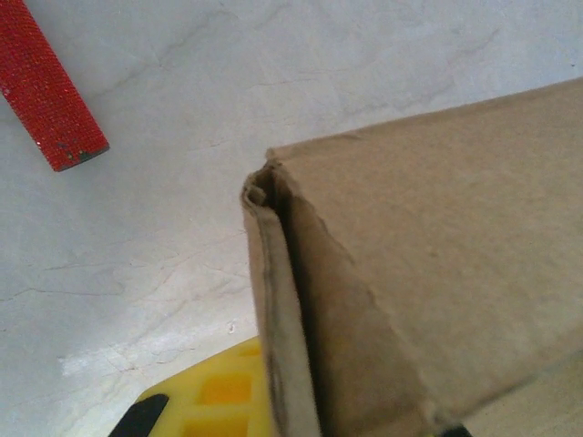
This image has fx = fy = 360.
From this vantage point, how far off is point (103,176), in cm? 26.5 centimeters, roughly.
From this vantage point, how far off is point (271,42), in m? I'd estimate 0.304 meters.
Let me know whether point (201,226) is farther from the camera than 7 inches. yes
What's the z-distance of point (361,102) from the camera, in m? 0.355 meters, roughly.
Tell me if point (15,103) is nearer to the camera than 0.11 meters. no
